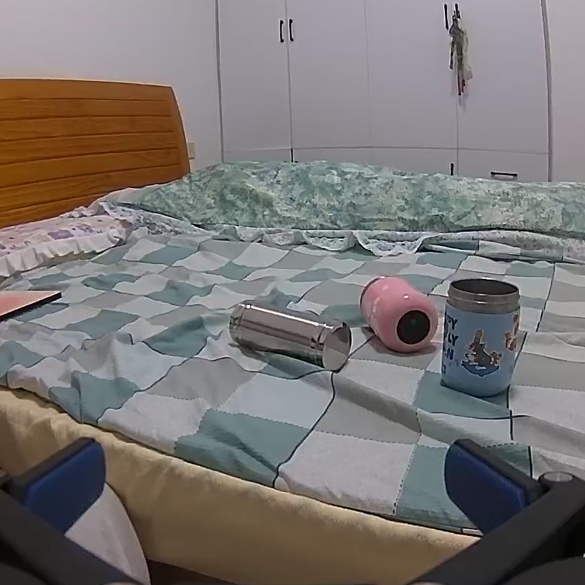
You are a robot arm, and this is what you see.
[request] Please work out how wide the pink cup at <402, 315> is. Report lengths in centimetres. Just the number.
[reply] 8.1
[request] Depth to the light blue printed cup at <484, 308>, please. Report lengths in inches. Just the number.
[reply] 19.8
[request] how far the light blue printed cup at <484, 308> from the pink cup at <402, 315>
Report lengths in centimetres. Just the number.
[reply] 15.2
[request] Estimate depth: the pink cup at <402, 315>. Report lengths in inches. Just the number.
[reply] 25.4
